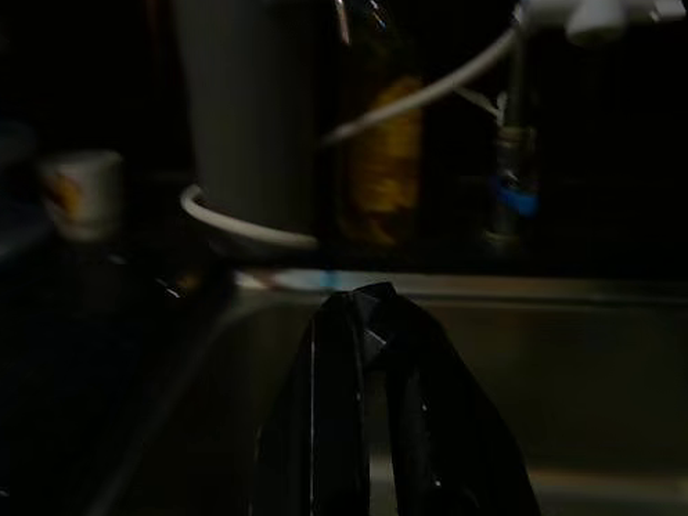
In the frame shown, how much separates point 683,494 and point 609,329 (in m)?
0.162

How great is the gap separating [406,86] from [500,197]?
132 millimetres

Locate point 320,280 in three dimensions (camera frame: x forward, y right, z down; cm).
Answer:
(52.3, -2.3, 1.9)

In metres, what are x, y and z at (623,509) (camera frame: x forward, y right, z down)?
(0.510, 0.243, 0.219)

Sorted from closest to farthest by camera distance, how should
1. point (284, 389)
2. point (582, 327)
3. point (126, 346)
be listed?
point (284, 389), point (126, 346), point (582, 327)

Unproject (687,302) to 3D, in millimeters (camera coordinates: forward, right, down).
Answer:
(488, 288, 37)

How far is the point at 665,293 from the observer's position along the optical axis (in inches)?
19.42

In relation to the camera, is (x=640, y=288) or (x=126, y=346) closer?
(x=126, y=346)

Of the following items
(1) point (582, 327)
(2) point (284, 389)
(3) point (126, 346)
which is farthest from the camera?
(1) point (582, 327)

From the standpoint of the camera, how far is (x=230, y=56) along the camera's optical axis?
45.1 cm

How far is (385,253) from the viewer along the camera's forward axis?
53.4cm

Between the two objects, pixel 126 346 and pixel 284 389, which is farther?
pixel 126 346

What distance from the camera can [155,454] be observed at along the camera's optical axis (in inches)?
13.49

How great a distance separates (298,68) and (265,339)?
0.236 meters

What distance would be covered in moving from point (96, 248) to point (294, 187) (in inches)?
8.39

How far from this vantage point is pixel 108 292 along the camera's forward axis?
0.455 metres

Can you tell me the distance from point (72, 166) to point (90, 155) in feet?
0.108

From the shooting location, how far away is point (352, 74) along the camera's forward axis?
51.3 centimetres

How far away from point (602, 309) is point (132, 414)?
0.382 m

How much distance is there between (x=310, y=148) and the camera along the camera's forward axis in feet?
1.669

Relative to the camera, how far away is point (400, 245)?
0.545 meters

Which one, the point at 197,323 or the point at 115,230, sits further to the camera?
the point at 115,230

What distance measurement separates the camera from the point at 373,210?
561 mm
